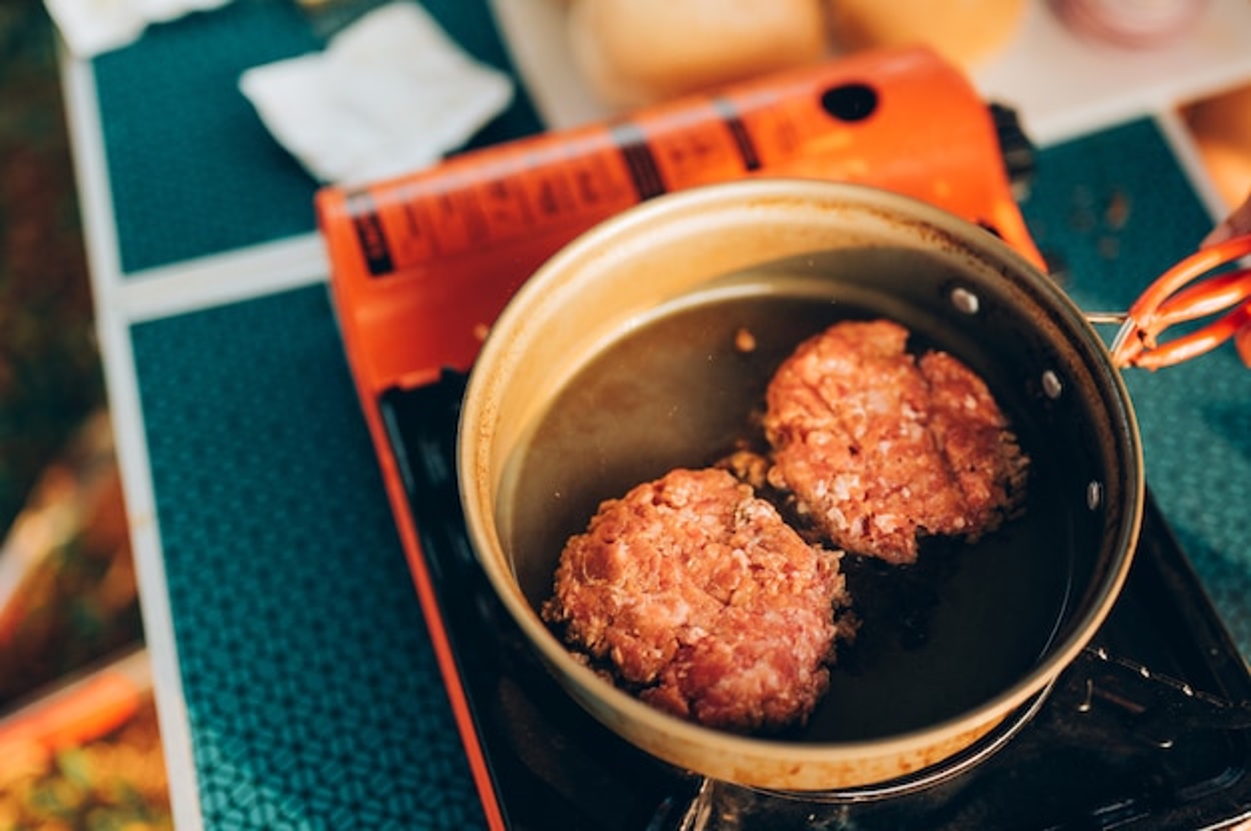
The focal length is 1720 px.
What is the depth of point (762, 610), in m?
0.482
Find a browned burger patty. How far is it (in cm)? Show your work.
Pixel: (704, 602)
Edge pixels: (572, 538), (828, 674)
Apparent size = sqrt((828 - 572)**2 + (674 - 538)**2) = 290 px
Real size ~ 8.2 cm
Distance = focal length * real size / apparent size = 1720 * 8.2 / 290 = 48.6 cm
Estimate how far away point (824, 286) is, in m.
0.554
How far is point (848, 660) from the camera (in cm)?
48.8
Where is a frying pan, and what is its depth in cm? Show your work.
Pixel: (698, 394)
Edge pixels: (506, 310), (1112, 598)
Apparent size = sqrt((1112 - 506)**2 + (598 - 310)**2) = 671 px
Real size ~ 20.0 cm
Distance = focal length * real size / apparent size = 1720 * 20.0 / 671 = 51.3 cm
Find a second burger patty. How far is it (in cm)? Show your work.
Pixel: (890, 442)
Edge pixels: (774, 378), (1012, 510)
Apparent size = sqrt((1012 - 774)**2 + (510 - 378)**2) = 272 px
Real size ~ 8.2 cm
Distance = focal length * real size / apparent size = 1720 * 8.2 / 272 = 51.9 cm
